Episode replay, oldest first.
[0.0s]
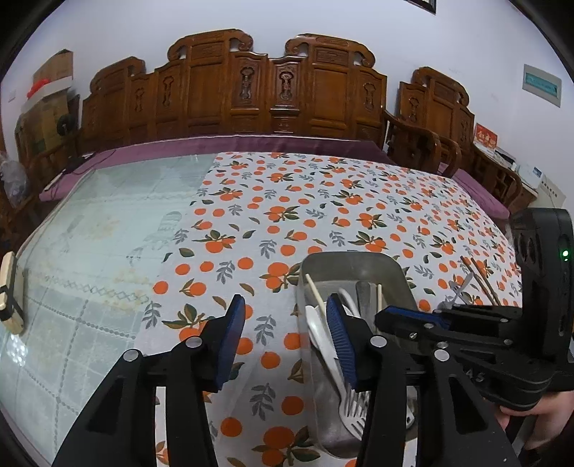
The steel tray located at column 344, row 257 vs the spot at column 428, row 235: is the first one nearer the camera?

yes

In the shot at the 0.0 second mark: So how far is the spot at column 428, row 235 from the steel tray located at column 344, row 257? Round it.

Looks like 25 cm.

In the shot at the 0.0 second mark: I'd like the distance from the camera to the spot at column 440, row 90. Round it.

Around 93 cm.

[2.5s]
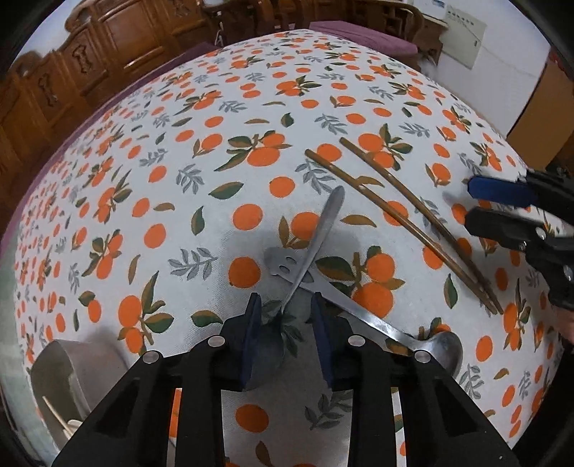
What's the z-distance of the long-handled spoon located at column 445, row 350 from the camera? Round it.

I'd estimate 10 cm.

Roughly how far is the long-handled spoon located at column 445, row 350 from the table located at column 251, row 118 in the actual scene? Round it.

It comes to 26 cm.

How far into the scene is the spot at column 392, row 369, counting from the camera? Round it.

6 cm from the camera.

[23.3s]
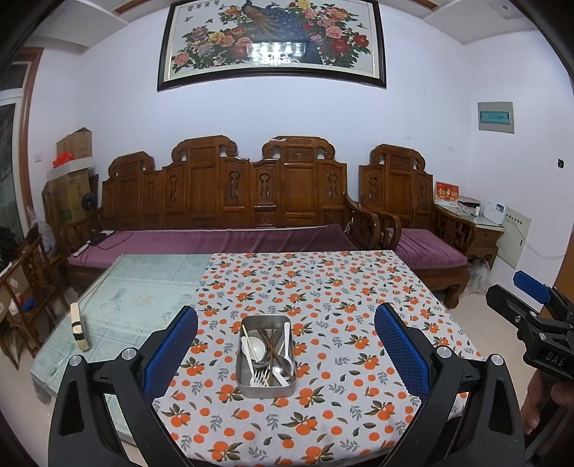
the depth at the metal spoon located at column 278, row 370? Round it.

Roughly 43 cm from the viewpoint.

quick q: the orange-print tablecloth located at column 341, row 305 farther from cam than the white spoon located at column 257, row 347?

yes

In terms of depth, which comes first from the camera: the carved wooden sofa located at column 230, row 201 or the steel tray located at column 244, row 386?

The steel tray.

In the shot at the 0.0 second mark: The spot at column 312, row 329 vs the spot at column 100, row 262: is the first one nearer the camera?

yes

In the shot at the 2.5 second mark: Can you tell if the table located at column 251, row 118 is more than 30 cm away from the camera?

no

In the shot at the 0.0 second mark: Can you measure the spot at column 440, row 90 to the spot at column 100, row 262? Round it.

They're about 183 cm apart.

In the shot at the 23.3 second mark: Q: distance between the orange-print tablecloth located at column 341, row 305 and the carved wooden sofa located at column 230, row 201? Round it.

They're about 117 cm apart.

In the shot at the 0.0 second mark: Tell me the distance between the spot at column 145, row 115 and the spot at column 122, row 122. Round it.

~20 cm

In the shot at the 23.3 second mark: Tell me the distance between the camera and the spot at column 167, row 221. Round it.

Around 154 cm.

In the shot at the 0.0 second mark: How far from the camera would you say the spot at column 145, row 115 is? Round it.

It's 99 cm away.

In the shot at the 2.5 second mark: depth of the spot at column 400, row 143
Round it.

18 cm from the camera.

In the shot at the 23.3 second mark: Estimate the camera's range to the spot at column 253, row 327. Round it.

55 cm, roughly.

